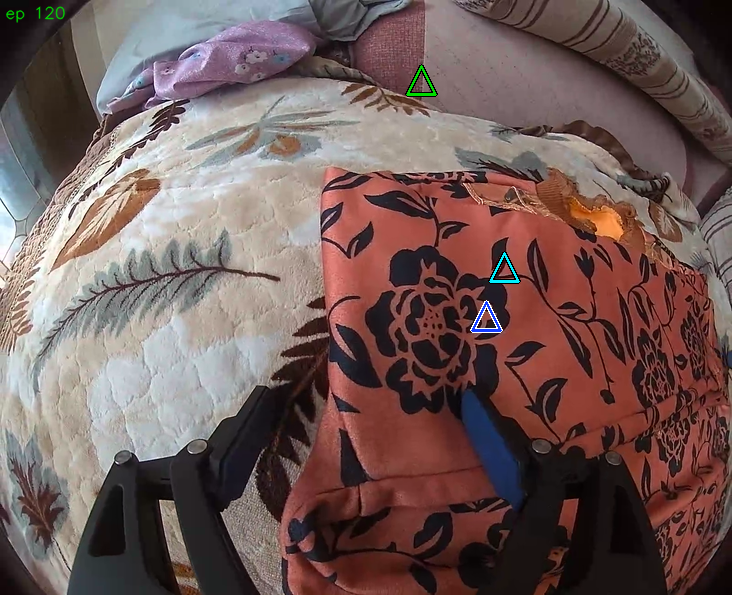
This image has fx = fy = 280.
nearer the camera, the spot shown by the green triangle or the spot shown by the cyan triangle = The spot shown by the cyan triangle.
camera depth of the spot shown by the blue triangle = 120 mm.
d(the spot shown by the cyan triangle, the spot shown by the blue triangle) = 33 mm.
